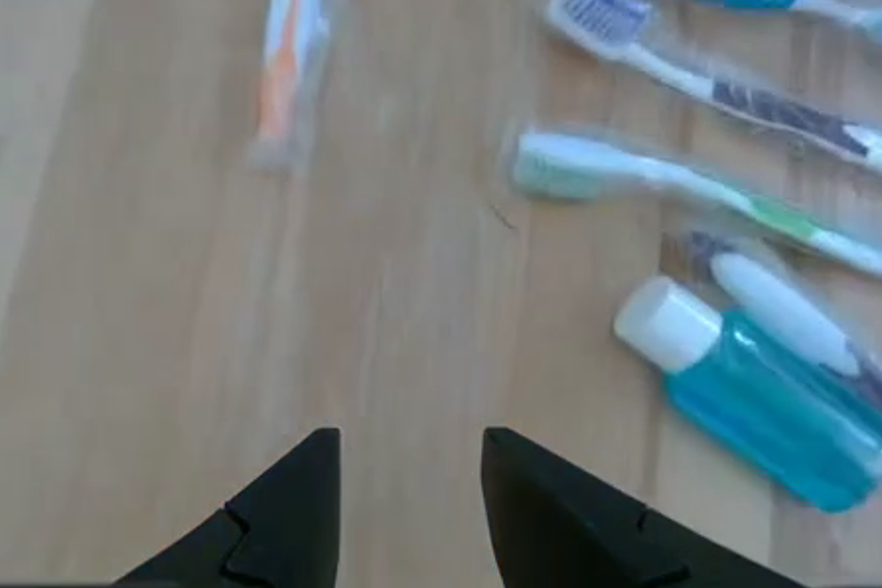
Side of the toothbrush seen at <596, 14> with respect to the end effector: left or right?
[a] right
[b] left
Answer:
a
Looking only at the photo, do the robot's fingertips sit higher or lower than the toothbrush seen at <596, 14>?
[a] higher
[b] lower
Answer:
b
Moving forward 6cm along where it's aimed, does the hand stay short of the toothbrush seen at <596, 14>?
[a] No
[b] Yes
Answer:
b
